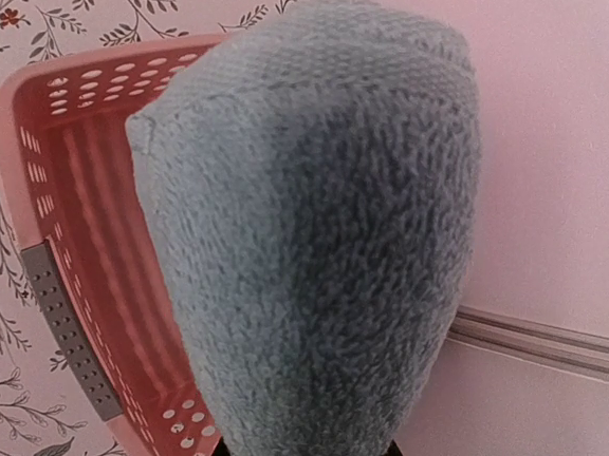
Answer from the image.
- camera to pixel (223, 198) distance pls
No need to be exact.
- 2 inches or so.
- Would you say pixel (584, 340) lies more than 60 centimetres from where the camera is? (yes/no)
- no
